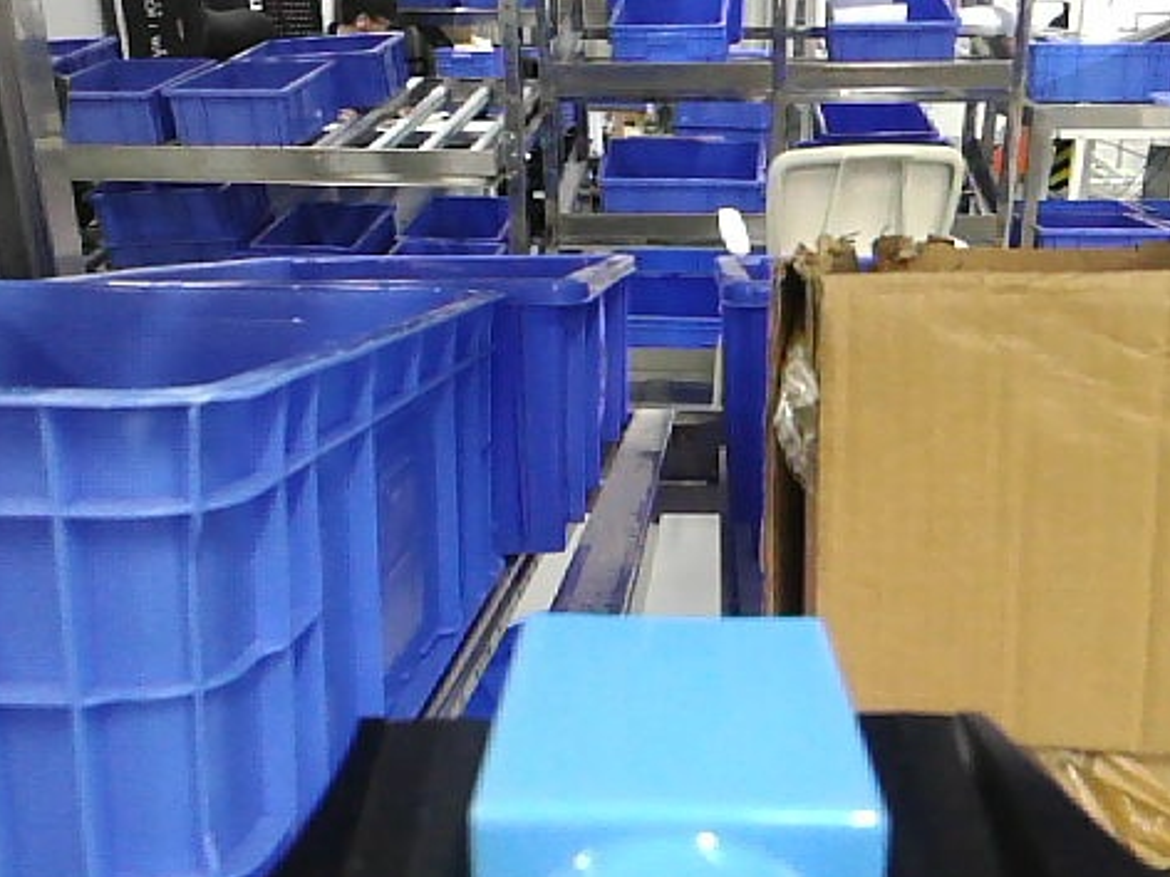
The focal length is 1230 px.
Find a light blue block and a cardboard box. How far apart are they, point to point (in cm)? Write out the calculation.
Light blue block: pixel (680, 821), depth ≈ 8.3 cm
Cardboard box: pixel (1131, 501), depth ≈ 38.0 cm
Offset across the image ≈ 14.3 cm
Depth offset = 38.0 − 8.3 = 29.7 cm
Straight-line distance = √(offset across the image² + depth offset²) = √(14.3² + 29.7²) = 33.0 cm
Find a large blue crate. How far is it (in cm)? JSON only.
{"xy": [147, 494], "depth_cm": 29.7}
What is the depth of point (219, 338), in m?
0.703
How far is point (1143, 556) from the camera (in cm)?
38.3
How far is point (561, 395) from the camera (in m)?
0.705
